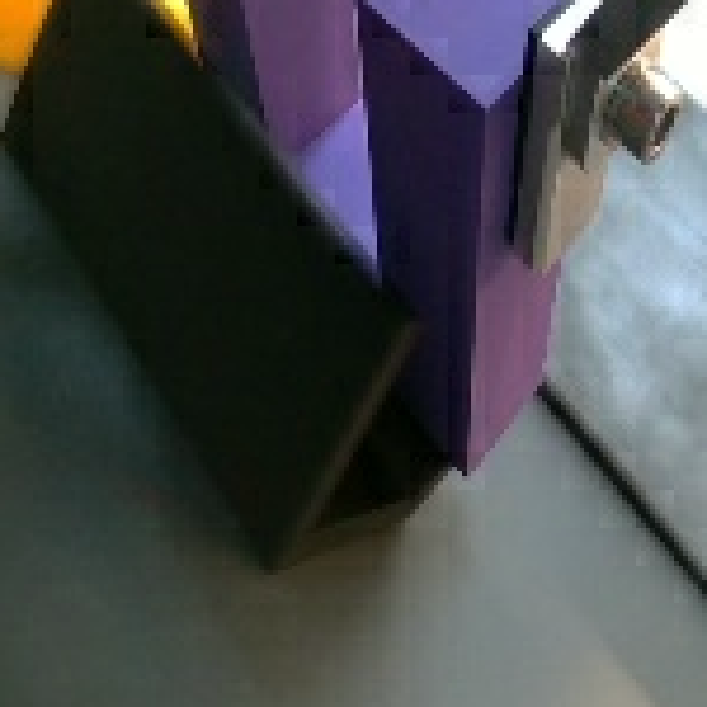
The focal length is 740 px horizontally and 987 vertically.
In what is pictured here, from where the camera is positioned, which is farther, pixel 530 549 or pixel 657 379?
pixel 657 379

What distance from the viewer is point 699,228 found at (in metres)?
0.395

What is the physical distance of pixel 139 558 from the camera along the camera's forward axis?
0.438 ft

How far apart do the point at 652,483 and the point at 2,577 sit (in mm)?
294

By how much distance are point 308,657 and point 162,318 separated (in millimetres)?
65

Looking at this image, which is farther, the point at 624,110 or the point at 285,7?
the point at 285,7

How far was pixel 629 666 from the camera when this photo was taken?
22.3 cm

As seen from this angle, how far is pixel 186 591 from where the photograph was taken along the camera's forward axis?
0.135m

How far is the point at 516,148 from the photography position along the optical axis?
4.70 inches

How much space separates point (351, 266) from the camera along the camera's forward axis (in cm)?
14.2

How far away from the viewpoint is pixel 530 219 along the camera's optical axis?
121mm

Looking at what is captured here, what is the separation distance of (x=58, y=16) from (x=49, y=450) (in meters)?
0.094

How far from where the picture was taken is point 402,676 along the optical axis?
15.5 cm

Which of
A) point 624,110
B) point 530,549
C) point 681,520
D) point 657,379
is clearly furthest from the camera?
point 657,379

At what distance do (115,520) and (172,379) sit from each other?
0.118 ft

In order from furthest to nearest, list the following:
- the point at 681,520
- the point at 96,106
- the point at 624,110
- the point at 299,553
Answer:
the point at 681,520
the point at 96,106
the point at 299,553
the point at 624,110

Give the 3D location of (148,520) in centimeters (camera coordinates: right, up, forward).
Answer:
(-3.7, -2.3, 14.1)

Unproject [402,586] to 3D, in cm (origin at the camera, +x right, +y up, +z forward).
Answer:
(1.2, -4.2, 17.8)

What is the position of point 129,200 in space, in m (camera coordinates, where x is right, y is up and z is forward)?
(-0.051, 0.027, 0.175)

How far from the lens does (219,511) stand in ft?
0.509

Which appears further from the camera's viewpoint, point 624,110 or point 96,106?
point 96,106

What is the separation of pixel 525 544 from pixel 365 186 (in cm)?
10.5

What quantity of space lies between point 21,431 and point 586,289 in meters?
0.307
